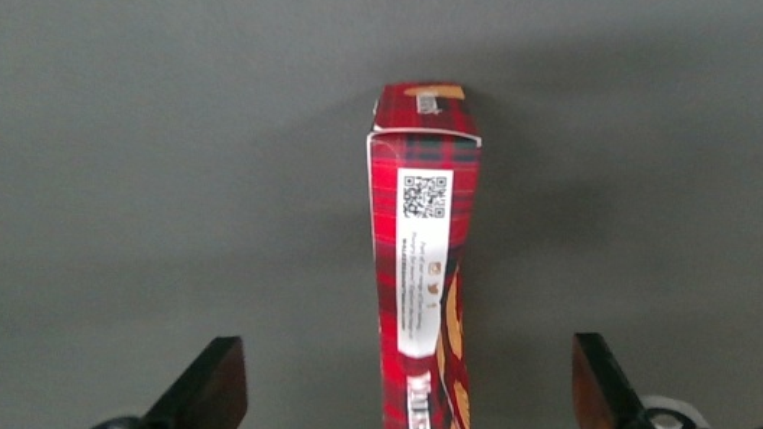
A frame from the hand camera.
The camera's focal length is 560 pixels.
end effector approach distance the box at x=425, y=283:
46mm.
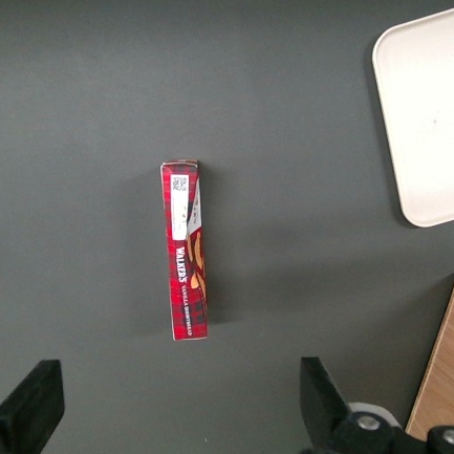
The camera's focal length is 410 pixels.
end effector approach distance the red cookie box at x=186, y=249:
299mm.
